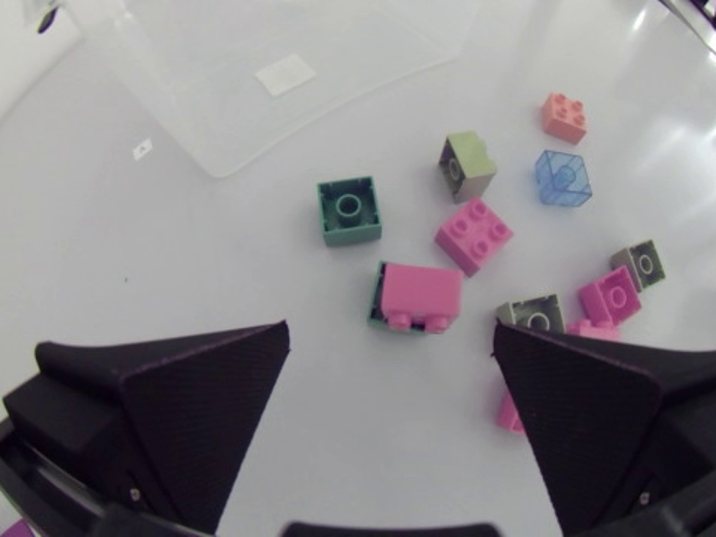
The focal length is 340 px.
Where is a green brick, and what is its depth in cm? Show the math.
Position in the image: (346, 196)
Edge pixels: (321, 215), (376, 207)
Apparent size = sqrt((376 - 321)^2 + (215 - 207)^2) = 56 px
True size ≈ 3.1 cm
Distance = focal length * true size / apparent size = 340 * 3.1 / 56 = 18.8 cm
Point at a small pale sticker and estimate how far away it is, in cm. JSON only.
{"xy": [290, 72], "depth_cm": 24.1}
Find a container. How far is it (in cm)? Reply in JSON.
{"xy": [236, 67], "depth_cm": 24.3}
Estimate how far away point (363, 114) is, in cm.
22.9
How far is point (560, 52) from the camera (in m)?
0.28
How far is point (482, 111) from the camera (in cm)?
23.8
